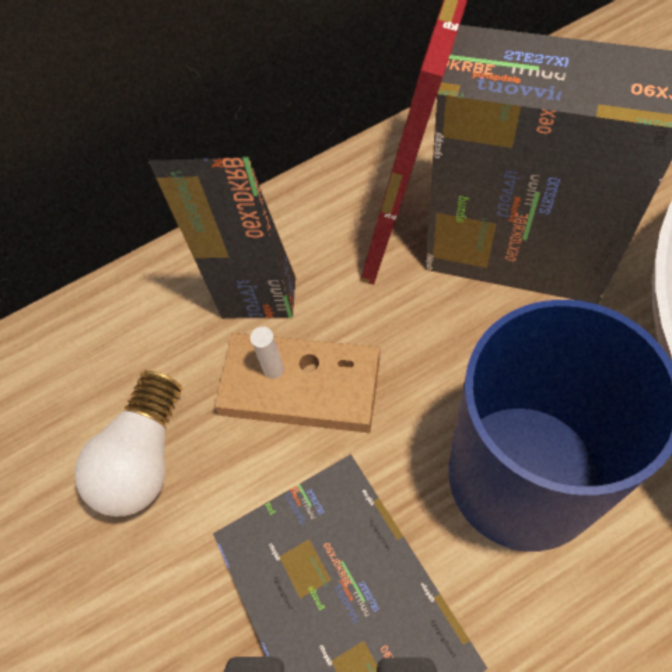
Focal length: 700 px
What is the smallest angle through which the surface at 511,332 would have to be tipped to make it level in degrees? 90 deg.
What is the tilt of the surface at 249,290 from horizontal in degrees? 90 deg.
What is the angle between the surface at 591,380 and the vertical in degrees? 0 deg.
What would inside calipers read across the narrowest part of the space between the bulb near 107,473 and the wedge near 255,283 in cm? 5.6 cm.
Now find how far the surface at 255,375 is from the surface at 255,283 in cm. 5.3 cm.
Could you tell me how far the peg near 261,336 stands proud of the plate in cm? 4.1 cm.
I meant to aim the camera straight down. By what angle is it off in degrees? 27 deg.
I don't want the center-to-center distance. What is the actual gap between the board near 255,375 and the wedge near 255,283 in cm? 1.7 cm.
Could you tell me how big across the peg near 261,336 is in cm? 1.2 cm.
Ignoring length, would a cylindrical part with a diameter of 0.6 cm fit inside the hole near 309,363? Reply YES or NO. YES.
